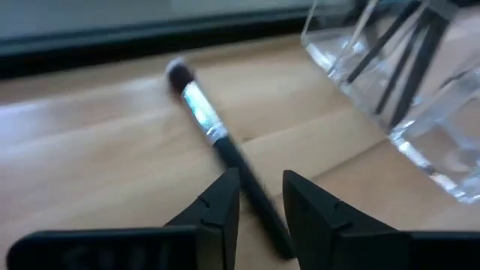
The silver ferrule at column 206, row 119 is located 6 centimeters from the end effector's fingertips.
